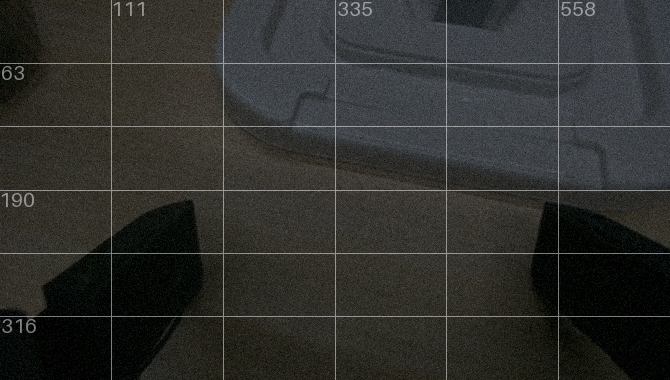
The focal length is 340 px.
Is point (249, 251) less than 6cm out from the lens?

No.

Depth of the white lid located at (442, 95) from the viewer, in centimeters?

Approximately 11.8cm.

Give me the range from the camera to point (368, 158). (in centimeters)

Approximately 10.7cm.

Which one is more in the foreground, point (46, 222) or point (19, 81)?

Point (46, 222).

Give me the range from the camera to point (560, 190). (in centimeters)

Approximately 9.9cm.

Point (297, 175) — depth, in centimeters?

Approximately 11.0cm.

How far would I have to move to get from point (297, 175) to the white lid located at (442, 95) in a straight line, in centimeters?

Approximately 5.7cm.

